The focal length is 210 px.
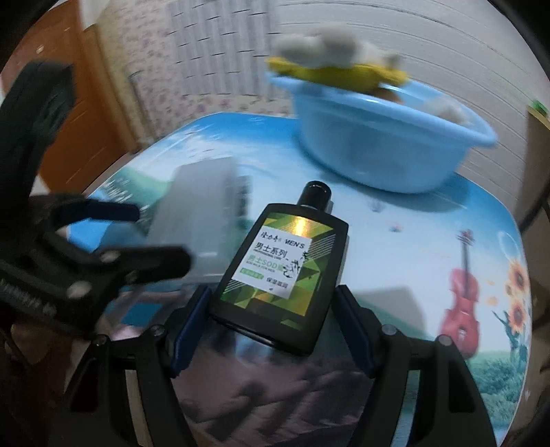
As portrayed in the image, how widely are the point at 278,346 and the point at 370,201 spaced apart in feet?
0.461

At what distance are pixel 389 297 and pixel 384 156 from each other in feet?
0.327

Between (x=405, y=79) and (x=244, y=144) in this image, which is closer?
(x=405, y=79)

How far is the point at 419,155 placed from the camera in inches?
4.67

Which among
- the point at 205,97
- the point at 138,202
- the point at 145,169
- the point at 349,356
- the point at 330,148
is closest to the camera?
the point at 349,356

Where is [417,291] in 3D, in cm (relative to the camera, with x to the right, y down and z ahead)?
(9.9, 4.1, 11.5)

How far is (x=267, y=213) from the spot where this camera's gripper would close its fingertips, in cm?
4.8

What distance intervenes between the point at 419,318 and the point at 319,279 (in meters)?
0.077

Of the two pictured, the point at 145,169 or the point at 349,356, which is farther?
the point at 145,169

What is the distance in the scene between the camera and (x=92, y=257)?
0.060 meters

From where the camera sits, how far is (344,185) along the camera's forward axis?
0.613 ft

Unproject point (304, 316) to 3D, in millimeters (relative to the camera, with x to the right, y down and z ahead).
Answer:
(16, 41, 96)

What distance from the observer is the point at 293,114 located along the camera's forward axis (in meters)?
0.739

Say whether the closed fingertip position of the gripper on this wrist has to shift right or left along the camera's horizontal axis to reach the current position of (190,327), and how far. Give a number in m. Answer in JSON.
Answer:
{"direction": "left", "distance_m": 0.036}

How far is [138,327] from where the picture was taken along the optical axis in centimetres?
11.2

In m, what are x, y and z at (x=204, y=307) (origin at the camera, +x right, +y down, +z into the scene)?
(-0.033, 0.037, 0.095)

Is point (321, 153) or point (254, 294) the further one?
point (321, 153)

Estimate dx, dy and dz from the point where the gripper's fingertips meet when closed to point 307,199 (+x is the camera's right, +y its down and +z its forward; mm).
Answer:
(23, -59, 15)

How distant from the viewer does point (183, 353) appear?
6.7cm

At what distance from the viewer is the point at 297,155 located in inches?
8.90

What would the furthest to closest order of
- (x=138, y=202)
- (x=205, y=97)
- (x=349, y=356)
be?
(x=205, y=97)
(x=138, y=202)
(x=349, y=356)

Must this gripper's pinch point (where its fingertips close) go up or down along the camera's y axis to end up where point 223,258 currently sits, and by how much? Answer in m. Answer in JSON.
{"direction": "up", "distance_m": 0.021}

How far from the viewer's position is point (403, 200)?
17.1 centimetres

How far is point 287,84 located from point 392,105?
7.5 cm

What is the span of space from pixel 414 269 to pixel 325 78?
0.147 meters

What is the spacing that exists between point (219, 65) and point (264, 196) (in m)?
0.886

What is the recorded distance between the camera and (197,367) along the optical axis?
9.8cm
